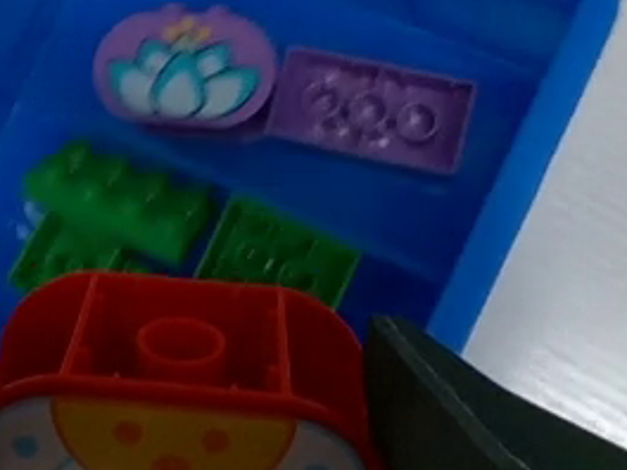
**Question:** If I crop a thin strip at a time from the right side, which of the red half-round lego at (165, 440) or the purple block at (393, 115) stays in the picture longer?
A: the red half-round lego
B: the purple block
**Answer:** A

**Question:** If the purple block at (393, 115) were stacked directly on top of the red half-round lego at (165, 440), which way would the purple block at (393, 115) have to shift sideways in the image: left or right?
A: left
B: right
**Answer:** A

